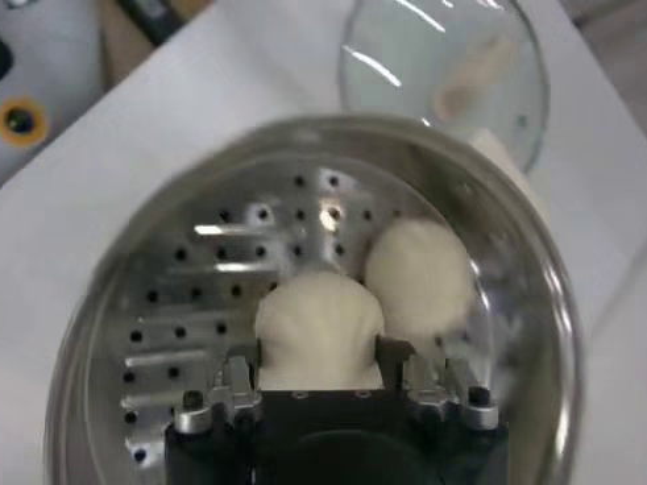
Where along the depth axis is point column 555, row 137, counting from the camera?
0.565 m

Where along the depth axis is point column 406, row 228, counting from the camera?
0.284 m

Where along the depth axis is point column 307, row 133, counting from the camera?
0.229 m

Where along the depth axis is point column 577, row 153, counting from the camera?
0.577 m

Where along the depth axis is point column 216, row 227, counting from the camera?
0.258 m

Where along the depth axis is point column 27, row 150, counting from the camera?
0.830 m

